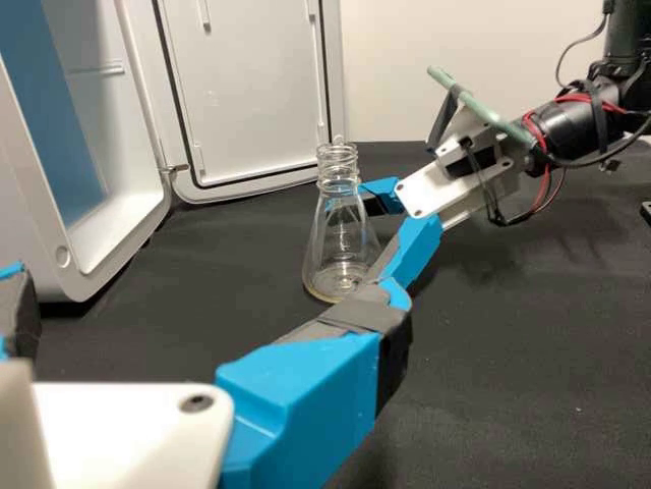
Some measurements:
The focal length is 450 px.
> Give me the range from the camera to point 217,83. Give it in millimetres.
Approximately 594mm
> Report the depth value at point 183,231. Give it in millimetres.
Approximately 578mm
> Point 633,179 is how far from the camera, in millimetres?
Approximately 621mm
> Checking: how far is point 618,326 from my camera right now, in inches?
Approximately 14.1in
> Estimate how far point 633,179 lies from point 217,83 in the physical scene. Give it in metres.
Approximately 0.568m
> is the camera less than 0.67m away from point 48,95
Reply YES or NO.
YES
